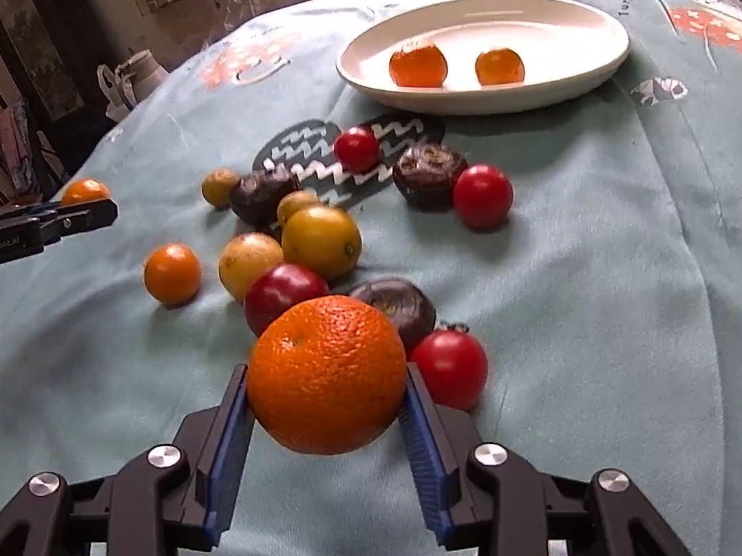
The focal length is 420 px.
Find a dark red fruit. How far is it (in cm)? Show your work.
Position in the image: (281, 292)
Edges: (245, 314), (314, 272)
Apparent size = √((314 − 245)² + (314 − 272)²) = 81 px
True size ≈ 3.6 cm
Depth = focal length × true size ÷ apparent size = 420 × 3.6 ÷ 81 = 18.7 cm
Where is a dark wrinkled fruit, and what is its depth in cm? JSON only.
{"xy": [401, 302], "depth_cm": 17.1}
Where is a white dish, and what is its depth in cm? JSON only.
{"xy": [563, 27], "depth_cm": 31.1}
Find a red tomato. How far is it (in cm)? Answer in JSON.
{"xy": [451, 367], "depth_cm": 13.8}
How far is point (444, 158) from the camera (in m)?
0.221
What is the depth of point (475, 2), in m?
0.376
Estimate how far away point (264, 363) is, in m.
0.104
